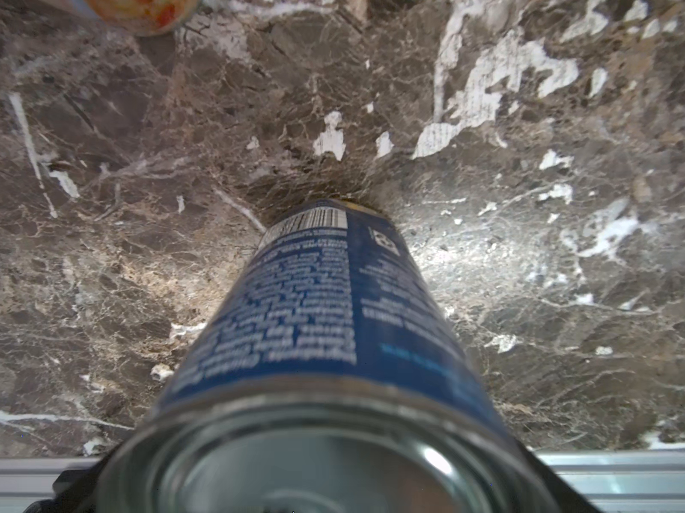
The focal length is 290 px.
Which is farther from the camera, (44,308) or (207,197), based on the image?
(44,308)

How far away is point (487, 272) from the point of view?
6.17 inches

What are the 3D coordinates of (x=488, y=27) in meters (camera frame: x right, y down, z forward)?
(0.056, -0.083, 0.116)

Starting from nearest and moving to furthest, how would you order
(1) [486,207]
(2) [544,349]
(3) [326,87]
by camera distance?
(3) [326,87], (1) [486,207], (2) [544,349]

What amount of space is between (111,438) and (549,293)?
31.1 cm

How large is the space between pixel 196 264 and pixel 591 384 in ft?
0.791

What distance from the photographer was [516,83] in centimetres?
12.4

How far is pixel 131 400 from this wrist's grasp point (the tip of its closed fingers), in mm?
177

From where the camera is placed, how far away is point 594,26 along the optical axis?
11.7cm

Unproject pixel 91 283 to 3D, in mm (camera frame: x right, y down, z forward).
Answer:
(-147, 15, 157)

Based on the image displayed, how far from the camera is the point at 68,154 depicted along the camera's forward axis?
130 millimetres

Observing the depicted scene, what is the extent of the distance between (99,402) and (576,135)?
317mm

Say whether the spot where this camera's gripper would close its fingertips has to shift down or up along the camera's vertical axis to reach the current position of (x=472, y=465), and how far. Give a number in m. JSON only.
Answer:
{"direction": "up", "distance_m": 0.018}

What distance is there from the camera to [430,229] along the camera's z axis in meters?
0.147

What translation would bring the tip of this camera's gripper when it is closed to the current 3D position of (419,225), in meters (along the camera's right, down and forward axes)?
(0.045, -0.065, 0.051)

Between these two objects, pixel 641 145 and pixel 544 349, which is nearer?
pixel 641 145

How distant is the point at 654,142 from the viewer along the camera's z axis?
13.4cm

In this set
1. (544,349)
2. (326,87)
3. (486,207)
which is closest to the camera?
(326,87)

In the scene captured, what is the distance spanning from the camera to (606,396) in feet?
0.619

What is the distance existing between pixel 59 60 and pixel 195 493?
6.61 inches

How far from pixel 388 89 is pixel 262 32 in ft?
0.183

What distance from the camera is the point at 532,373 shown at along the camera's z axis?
182 mm

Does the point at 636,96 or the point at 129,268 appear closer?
the point at 636,96

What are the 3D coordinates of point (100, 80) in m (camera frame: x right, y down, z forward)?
(-0.107, -0.073, 0.119)

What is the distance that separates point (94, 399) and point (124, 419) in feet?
0.081

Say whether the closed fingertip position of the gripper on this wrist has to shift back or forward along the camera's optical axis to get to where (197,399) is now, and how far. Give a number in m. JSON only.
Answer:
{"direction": "back", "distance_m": 0.050}

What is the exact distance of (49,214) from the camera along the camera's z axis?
14.1cm
